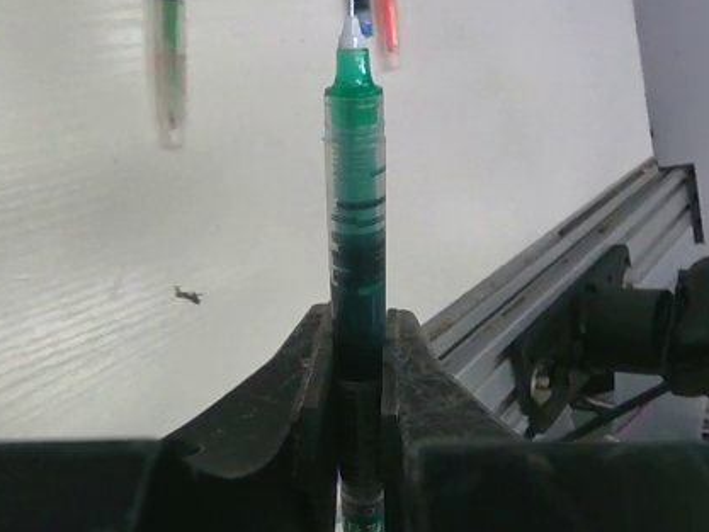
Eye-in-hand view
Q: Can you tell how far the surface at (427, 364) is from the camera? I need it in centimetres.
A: 10.6 cm.
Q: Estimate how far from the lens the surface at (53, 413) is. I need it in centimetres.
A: 21.7 cm.
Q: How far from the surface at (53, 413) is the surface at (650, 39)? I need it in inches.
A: 26.1 in.
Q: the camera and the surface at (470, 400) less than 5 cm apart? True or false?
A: False.
